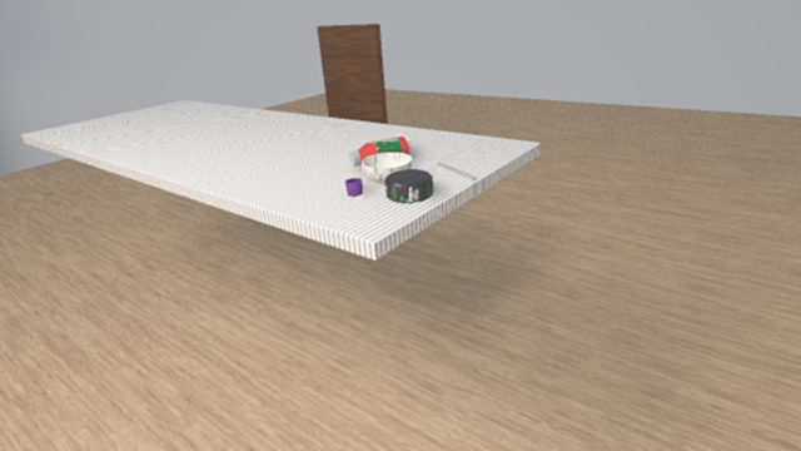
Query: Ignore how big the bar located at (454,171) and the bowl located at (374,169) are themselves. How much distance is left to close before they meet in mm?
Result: about 78 millimeters
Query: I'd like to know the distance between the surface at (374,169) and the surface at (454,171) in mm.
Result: about 165 millimeters
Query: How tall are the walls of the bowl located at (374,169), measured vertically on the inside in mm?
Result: about 38 millimeters
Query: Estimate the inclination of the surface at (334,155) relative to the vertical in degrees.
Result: about 90°
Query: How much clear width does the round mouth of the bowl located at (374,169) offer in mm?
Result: about 93 millimeters
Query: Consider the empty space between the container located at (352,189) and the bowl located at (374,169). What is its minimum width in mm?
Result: about 24 millimeters
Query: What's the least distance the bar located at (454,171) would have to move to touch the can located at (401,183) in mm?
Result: about 86 millimeters
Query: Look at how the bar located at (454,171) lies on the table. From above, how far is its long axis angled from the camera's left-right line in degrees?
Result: about 61°
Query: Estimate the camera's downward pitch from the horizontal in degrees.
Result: about 25°
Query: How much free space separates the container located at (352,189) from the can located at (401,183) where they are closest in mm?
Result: about 43 millimeters
